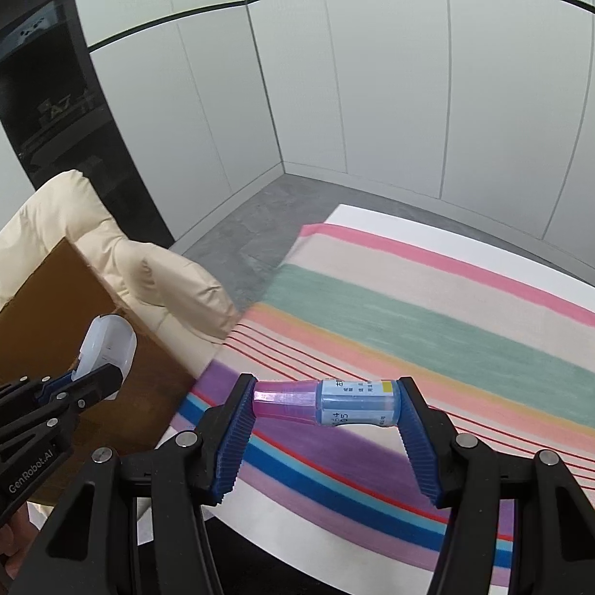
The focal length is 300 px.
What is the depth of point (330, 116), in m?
1.130
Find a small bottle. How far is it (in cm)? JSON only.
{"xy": [325, 403], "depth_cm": 9.9}
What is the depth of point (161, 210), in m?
1.086
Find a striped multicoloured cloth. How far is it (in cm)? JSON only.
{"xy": [516, 361], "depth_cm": 32.3}
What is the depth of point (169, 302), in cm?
46.3
